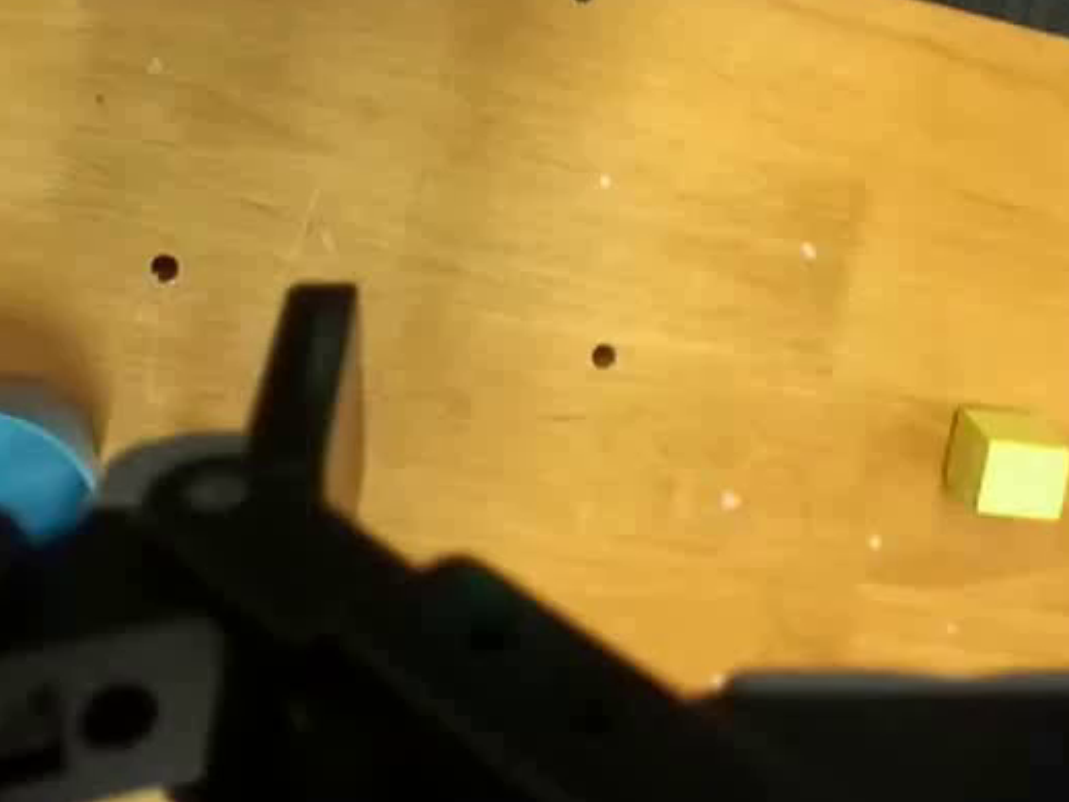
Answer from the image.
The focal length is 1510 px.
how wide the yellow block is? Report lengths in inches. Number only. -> 1.8
